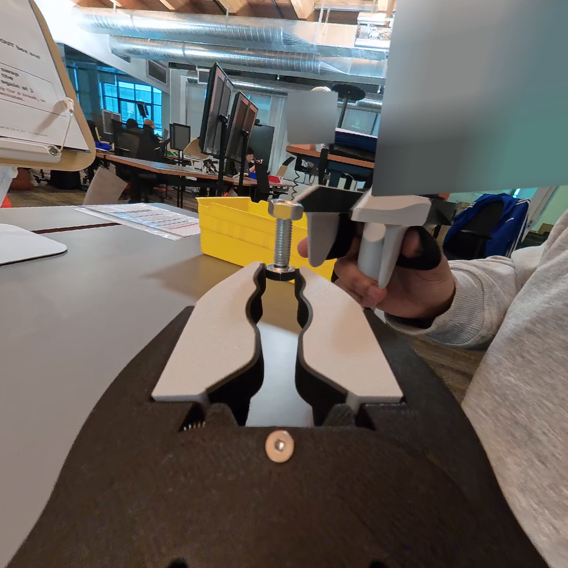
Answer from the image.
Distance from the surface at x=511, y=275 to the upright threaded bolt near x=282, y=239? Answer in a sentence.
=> Between the upright threaded bolt near x=282, y=239 and the surface at x=511, y=275, the distance is 27.1 cm.
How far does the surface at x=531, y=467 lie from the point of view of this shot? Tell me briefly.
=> The surface at x=531, y=467 sits 14.6 cm from the camera.
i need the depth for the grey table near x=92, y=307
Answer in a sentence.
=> In this image, the depth of the grey table near x=92, y=307 is roughly 26.1 cm.
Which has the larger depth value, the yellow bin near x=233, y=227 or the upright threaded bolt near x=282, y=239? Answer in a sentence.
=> Of the pair the yellow bin near x=233, y=227 and the upright threaded bolt near x=282, y=239, the one farther out is the yellow bin.
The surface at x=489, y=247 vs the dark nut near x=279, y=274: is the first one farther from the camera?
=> yes
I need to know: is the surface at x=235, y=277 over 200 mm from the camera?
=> no
